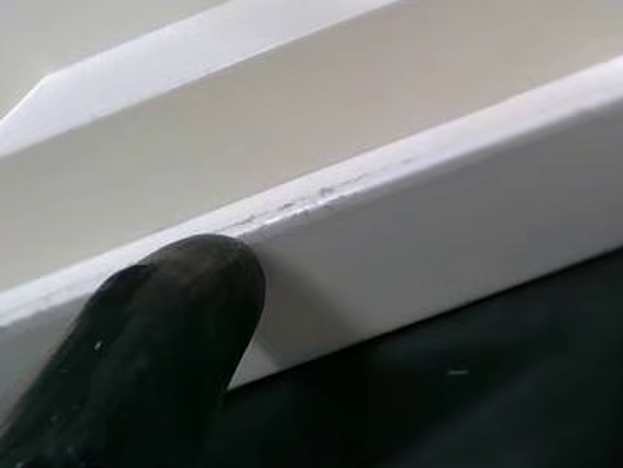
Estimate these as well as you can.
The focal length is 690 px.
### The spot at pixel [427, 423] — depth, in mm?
107

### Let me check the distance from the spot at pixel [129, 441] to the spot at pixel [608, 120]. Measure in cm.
6.7

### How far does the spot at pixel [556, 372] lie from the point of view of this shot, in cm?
10.2

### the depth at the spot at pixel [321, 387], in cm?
11.6

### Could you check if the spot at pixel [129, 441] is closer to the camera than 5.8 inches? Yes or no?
Yes.

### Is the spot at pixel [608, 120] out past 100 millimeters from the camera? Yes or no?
No.

